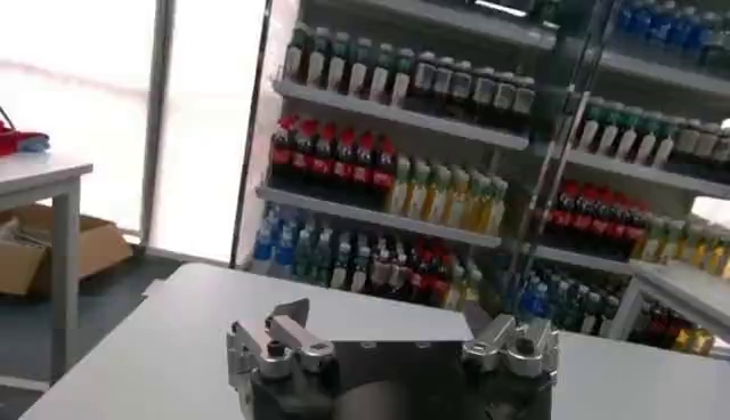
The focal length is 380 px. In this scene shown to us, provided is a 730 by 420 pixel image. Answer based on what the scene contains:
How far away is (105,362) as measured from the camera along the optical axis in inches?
13.34

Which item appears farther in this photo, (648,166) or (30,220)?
(30,220)

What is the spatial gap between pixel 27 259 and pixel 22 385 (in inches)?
23.57

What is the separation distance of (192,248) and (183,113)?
0.692 meters

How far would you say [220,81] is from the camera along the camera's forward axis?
1.797 m

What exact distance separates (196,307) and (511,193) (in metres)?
1.172

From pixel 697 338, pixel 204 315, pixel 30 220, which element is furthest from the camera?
pixel 30 220

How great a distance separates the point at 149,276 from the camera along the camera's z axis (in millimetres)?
1853

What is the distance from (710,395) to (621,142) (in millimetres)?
1067

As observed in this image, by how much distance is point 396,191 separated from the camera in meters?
1.321

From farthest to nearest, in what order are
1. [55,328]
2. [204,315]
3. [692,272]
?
1. [692,272]
2. [55,328]
3. [204,315]

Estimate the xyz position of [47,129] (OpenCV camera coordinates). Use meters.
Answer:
(-1.565, -0.418, 1.833)

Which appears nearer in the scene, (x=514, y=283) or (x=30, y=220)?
(x=514, y=283)

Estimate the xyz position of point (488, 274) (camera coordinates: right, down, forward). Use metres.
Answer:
(0.460, 0.224, 1.411)

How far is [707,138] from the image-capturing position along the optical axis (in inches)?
53.24

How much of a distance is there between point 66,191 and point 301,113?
0.891 m

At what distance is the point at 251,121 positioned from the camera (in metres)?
1.152

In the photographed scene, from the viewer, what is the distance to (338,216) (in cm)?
150.8

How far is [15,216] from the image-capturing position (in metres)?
1.796

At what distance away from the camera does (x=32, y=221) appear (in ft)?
5.890

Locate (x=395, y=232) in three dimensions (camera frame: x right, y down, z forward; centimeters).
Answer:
(12.0, 7.2, 155.8)

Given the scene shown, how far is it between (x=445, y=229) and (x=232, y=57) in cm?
129.1

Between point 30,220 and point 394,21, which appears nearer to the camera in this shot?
point 394,21
